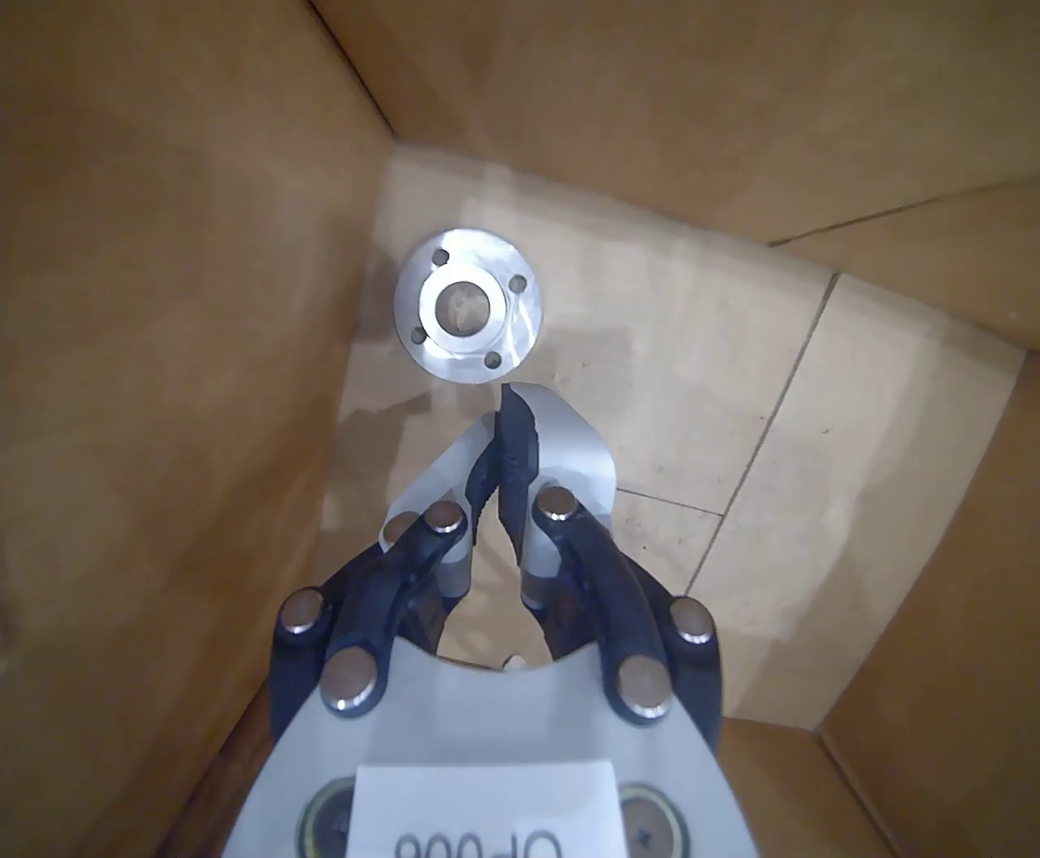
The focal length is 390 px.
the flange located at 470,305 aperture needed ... 5.7 centimetres
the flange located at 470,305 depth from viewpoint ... 15.4 centimetres
